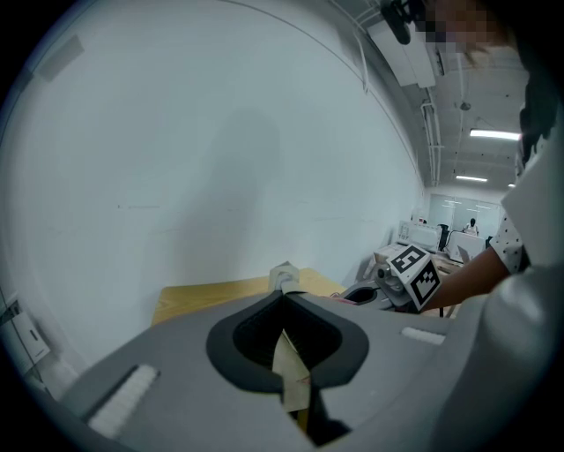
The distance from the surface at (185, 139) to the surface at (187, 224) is 245 millimeters.
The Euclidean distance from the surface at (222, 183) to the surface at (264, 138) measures 215 millimeters.
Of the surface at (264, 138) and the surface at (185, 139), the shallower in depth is the surface at (185, 139).
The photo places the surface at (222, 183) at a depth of 369 millimeters.
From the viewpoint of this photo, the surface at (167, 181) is 288 millimeters away.
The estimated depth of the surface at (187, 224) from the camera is 337 millimeters.
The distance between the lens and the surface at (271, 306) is 93 millimeters.
